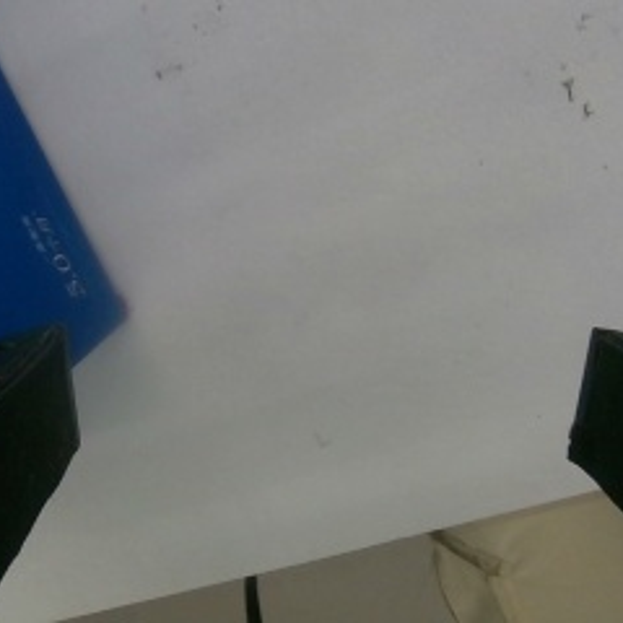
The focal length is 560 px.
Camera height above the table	22 centimeters
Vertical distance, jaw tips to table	11 centimeters
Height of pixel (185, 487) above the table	0 centimeters
